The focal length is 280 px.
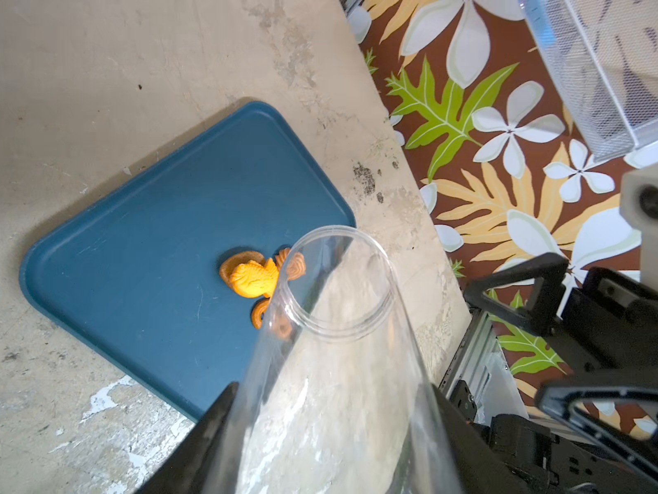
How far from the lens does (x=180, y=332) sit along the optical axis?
0.849ft

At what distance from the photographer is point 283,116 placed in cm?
39.2

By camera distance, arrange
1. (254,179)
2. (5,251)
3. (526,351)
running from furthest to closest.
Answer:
(526,351) > (254,179) > (5,251)

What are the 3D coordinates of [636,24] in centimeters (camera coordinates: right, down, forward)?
(41.5, -28.1, 36.5)

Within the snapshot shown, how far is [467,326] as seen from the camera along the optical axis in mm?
609

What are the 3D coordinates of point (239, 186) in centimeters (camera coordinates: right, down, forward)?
(-10.5, -6.6, 32.4)

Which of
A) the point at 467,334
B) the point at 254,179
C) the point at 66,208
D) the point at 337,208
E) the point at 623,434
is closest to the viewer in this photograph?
the point at 623,434

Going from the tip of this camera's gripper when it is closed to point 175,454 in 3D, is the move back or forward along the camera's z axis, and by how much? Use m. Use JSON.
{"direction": "back", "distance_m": 0.030}

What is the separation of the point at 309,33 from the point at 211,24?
181mm

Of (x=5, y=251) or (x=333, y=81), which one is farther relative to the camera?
(x=333, y=81)

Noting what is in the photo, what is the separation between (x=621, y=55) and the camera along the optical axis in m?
0.384

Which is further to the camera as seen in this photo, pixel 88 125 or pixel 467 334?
pixel 467 334

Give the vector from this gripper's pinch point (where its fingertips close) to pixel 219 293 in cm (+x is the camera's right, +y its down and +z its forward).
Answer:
(-11.4, -0.5, 19.1)

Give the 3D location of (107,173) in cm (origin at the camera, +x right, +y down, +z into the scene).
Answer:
(-19.9, -6.2, 24.9)

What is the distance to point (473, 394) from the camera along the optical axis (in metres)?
0.555

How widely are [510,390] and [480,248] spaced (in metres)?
0.334

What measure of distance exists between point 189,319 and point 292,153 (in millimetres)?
233

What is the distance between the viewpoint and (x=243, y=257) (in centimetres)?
29.8

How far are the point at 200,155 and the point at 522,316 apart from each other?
0.341 m

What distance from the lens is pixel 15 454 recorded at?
18.7cm

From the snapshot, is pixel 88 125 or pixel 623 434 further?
pixel 88 125

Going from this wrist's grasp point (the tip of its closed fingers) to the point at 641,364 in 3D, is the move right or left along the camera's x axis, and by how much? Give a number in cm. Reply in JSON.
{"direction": "right", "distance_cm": 18.6}

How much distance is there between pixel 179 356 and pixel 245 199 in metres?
0.166

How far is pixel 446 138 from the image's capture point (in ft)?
1.912

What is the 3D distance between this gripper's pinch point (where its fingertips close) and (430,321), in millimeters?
474

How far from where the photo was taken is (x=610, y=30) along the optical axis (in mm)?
382

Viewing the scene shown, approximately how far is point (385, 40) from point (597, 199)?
1.619 ft
